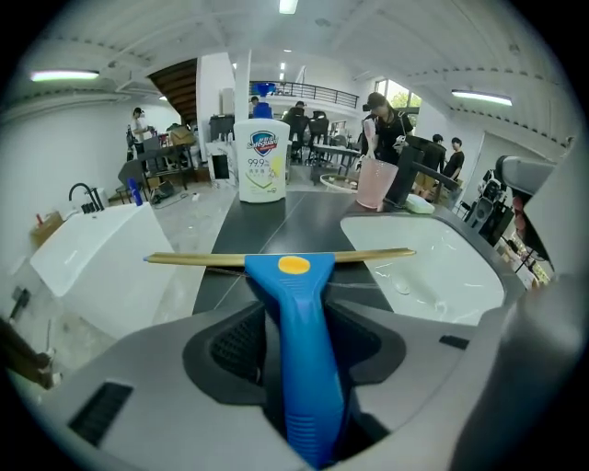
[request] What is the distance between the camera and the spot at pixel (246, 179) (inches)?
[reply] Approximately 9.3 in.
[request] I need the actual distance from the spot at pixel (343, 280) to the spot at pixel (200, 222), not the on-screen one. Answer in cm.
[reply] ~194.3 cm
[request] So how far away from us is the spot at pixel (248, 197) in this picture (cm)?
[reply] Maybe 25.8 cm.
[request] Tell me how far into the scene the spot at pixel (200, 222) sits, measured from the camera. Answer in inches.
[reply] 63.6 in.
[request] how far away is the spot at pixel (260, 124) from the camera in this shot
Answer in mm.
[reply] It's 180 mm away.
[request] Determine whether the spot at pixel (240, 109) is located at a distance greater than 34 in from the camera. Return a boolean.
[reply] true
